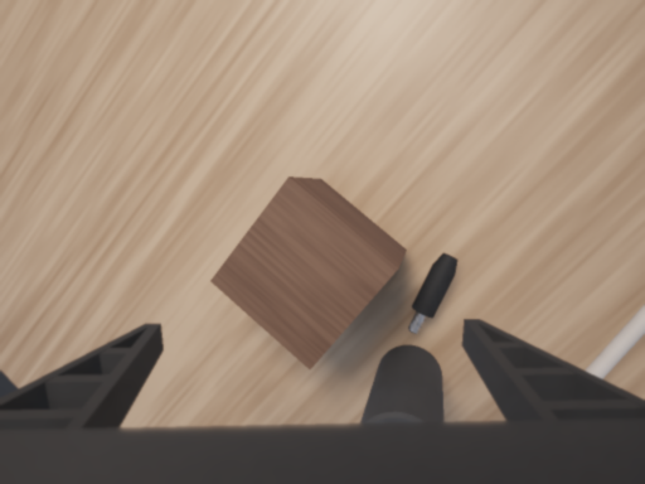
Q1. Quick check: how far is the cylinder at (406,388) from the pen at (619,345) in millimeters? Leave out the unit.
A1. 100

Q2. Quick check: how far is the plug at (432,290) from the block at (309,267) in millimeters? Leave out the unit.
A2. 65

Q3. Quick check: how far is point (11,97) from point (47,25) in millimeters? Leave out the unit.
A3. 46

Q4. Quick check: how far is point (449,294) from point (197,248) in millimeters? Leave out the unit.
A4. 132

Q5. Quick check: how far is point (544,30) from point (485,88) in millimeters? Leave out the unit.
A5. 33

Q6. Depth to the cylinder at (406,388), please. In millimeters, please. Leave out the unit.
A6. 183

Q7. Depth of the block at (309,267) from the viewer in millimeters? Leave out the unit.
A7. 185

